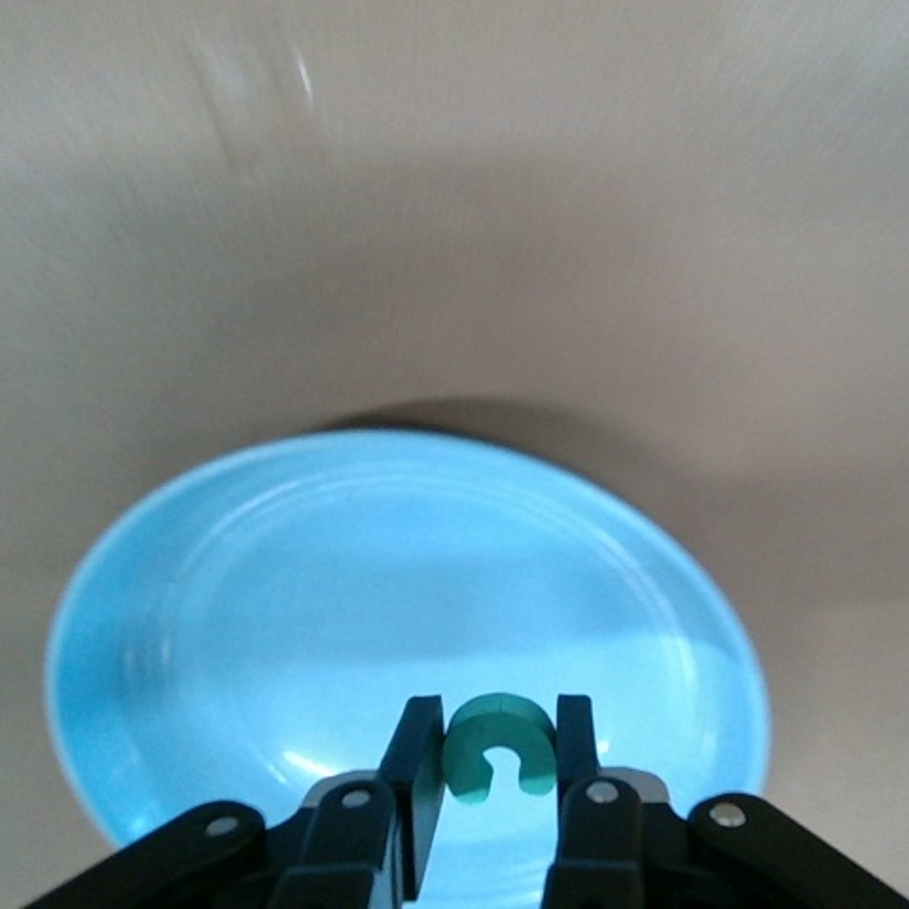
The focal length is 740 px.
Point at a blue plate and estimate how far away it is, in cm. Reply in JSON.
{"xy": [247, 635], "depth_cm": 21.2}
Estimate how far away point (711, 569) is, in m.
0.206
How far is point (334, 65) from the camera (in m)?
0.157
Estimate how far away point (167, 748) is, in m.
0.222
